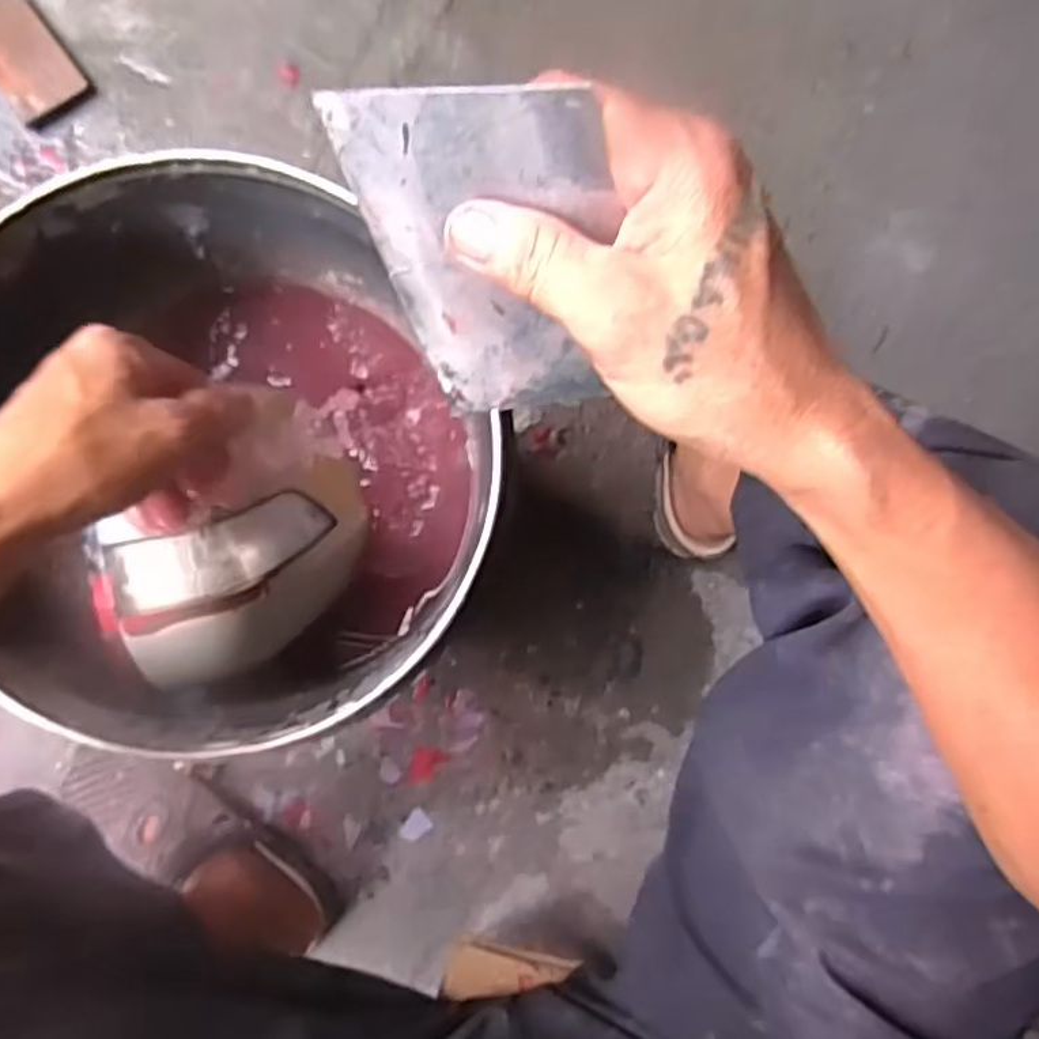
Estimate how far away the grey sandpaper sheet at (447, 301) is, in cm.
26.6
